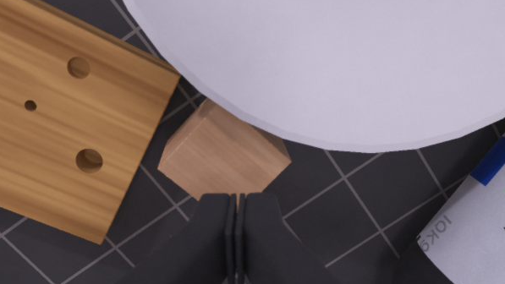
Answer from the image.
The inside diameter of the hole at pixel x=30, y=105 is 0.5 centimetres.
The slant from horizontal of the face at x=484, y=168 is 75°.
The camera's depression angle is 72°.
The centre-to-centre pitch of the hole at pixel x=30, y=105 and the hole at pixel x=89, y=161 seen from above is 3.1 centimetres.
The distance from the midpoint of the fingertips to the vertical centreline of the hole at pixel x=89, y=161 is 6.0 centimetres.
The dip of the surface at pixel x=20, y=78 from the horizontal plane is 0°.
